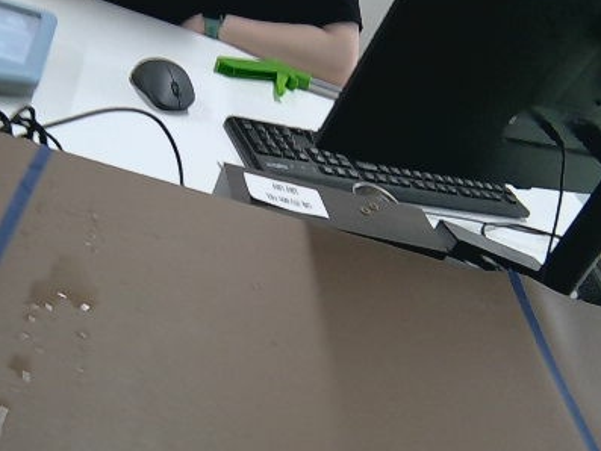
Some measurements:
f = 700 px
Prompt: camera to the spot at (247, 279) distance pls
Response: 0.47 meters

Prompt: Out of the spot at (282, 199) and the spot at (292, 303), which is closer in?
Response: the spot at (292, 303)

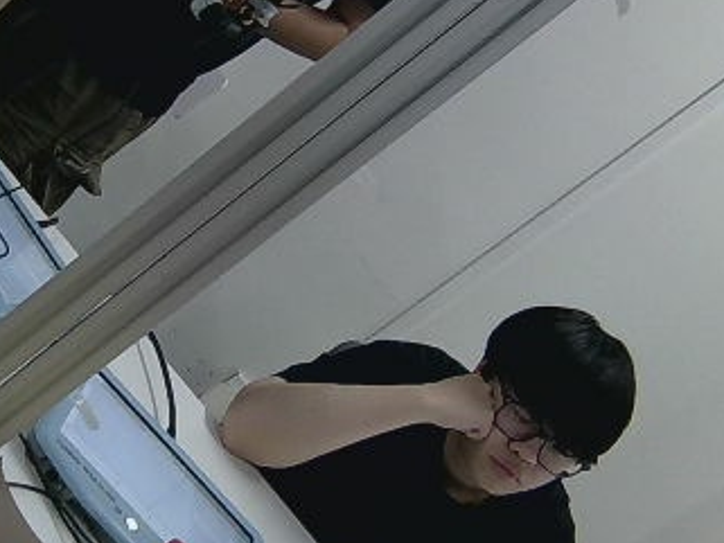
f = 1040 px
Prompt: camera to the spot at (646, 444) distance pls
Response: 2.67 meters

Prompt: Out of the spot at (515, 210) and the spot at (560, 3), which is closer in?
Response: the spot at (560, 3)

